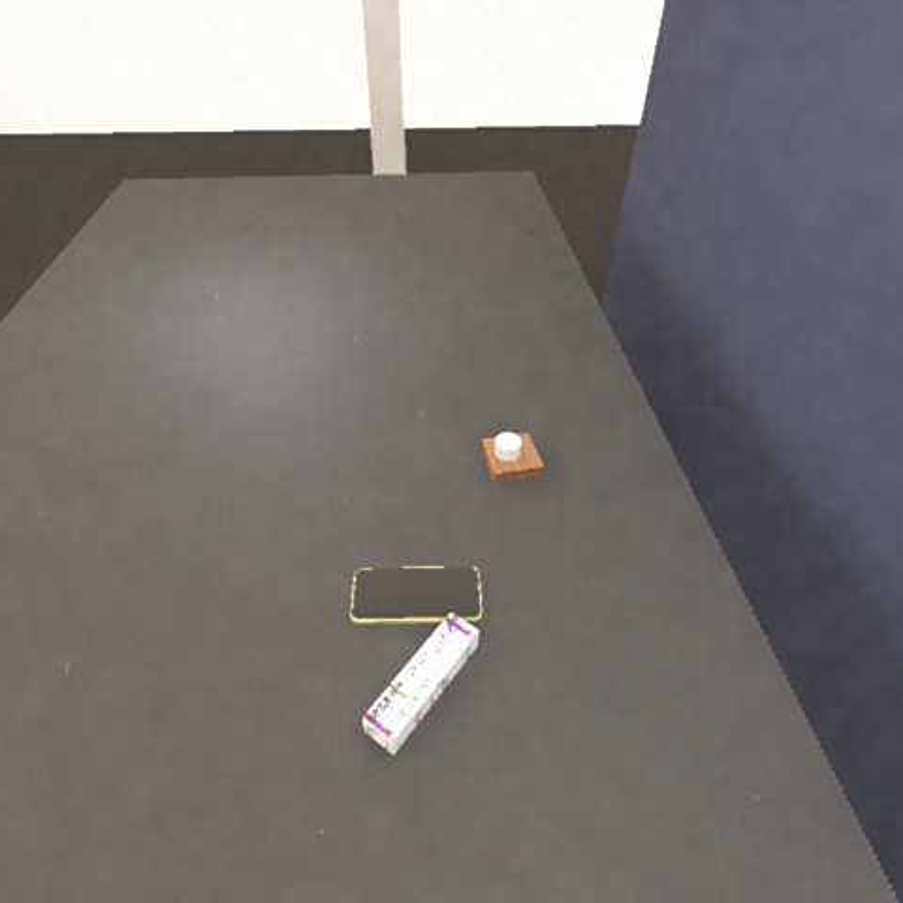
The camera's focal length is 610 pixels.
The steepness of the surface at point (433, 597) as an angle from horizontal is 0 degrees.
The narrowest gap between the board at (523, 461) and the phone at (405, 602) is 14.4 cm.
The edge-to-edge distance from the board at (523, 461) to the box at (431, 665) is 22.3 cm.
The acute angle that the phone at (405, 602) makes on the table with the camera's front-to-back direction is 88 degrees.
